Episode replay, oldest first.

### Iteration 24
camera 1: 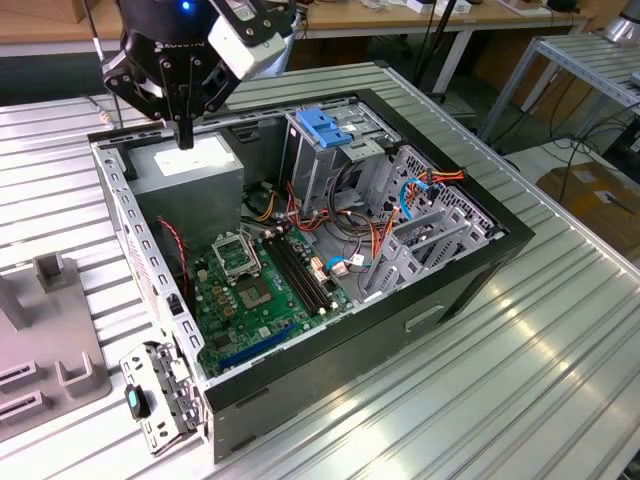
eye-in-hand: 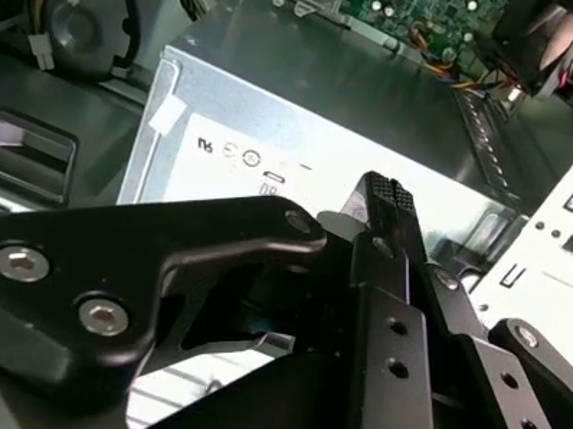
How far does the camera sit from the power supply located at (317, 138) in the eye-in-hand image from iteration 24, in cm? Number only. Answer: 20.5

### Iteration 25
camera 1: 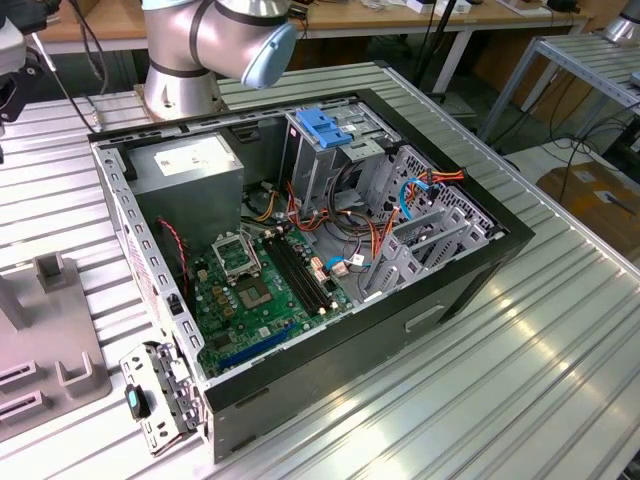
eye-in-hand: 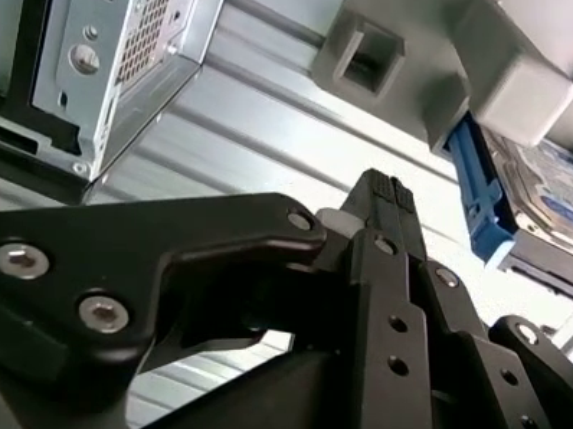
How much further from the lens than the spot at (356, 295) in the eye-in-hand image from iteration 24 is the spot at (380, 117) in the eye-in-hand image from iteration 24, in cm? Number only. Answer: 12.9
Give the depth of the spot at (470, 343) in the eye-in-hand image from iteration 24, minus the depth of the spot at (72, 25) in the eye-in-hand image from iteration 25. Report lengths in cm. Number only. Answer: -8.6
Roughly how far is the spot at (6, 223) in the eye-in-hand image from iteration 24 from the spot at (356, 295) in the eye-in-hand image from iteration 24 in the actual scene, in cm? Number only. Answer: 5.5
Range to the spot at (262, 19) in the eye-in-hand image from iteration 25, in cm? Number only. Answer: 34.4
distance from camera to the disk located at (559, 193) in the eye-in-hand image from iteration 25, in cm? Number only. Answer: 26.5
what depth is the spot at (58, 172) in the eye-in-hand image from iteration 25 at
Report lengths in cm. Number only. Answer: 21.4
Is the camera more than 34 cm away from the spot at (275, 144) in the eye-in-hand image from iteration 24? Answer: No
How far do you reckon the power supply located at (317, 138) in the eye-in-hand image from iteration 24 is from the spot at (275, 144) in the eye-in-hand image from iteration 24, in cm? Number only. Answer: 1.5
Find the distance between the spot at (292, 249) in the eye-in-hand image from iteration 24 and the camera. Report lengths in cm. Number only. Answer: 11.0
